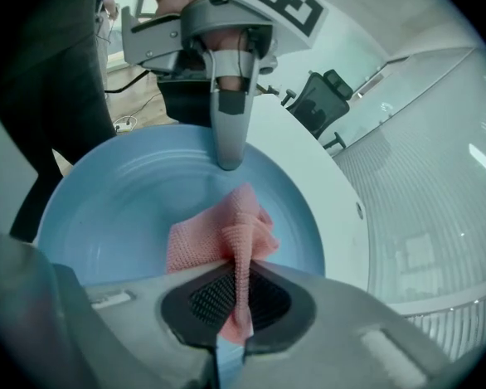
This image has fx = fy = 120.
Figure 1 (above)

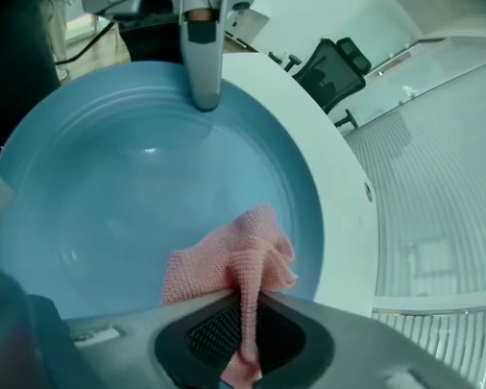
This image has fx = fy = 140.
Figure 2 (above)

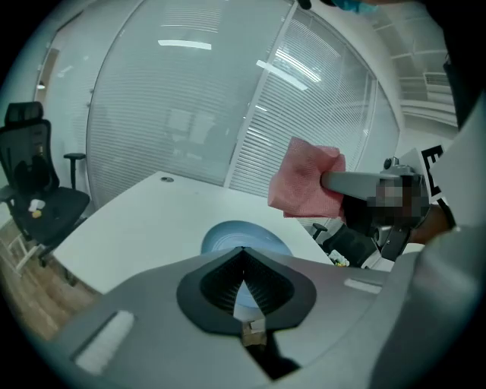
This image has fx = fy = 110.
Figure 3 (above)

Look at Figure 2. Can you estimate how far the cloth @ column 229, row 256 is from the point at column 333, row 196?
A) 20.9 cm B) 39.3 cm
A
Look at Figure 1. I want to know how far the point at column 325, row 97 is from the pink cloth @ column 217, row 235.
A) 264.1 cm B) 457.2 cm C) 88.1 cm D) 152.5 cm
D
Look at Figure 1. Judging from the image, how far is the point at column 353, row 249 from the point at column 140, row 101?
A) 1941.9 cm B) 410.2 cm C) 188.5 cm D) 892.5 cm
C
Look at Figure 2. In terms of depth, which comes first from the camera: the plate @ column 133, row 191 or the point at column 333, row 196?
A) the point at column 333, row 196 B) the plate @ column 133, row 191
B
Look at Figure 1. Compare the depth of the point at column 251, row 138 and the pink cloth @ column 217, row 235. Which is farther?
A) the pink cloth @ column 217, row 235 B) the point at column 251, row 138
B
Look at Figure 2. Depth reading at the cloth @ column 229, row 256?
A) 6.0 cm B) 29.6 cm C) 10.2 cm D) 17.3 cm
C
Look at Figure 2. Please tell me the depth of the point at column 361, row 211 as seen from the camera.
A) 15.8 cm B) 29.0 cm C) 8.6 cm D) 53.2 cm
B
